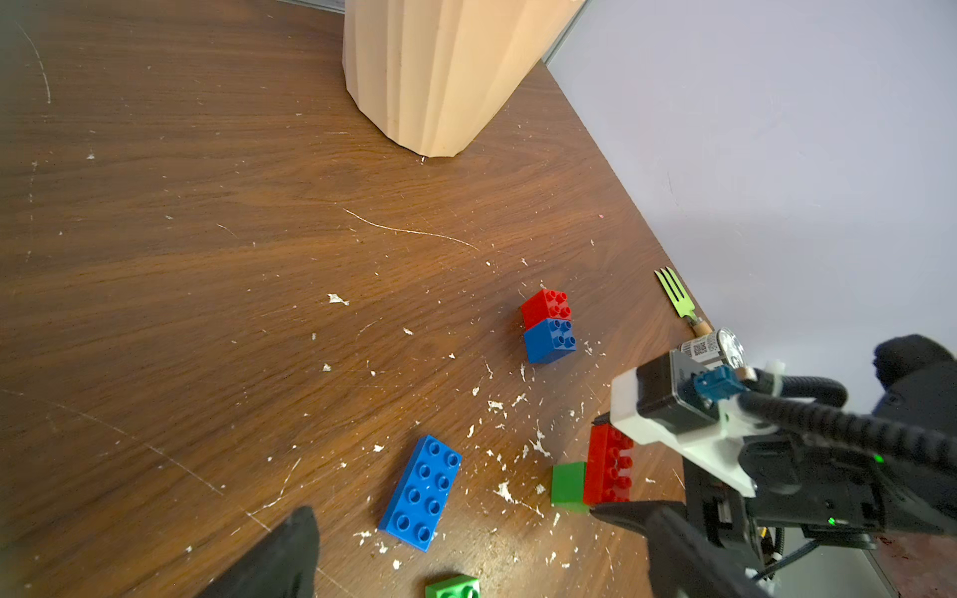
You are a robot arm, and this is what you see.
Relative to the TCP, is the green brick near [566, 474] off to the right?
Yes
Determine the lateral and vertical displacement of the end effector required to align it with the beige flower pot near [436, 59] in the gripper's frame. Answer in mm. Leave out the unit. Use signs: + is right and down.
-35, -142
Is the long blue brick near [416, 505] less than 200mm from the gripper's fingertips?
Yes
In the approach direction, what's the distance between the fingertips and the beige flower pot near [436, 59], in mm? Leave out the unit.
277
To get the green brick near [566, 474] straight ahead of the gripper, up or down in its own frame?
down
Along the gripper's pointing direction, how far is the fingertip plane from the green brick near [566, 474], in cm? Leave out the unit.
14.7
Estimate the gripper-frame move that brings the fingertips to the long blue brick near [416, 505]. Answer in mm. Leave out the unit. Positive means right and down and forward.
-41, 116, 85
